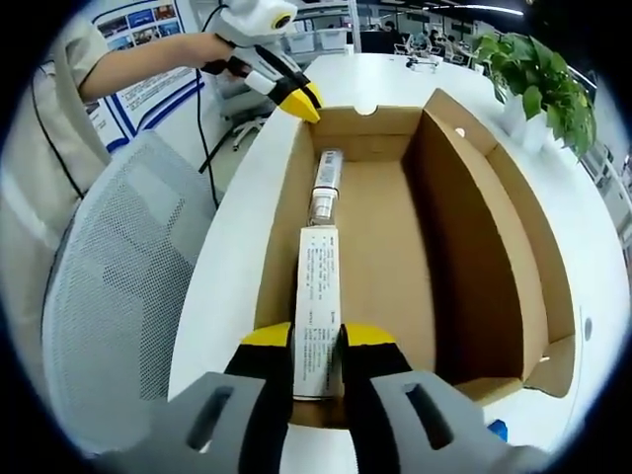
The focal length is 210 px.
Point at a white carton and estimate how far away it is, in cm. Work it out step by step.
Position in the image: (317, 323)
Endpoints: (296, 312), (340, 313)
Apparent size = √((340 − 296)² + (313 − 312)²) = 44 px
Physical size ≈ 2.6 cm
Depth = focal length × physical size ÷ apparent size = 210 × 2.6 ÷ 44 = 12.4 cm
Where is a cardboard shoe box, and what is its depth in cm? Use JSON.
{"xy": [452, 266], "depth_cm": 16.0}
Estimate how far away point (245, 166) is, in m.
0.327
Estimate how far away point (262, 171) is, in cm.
31.0
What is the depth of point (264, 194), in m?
0.279
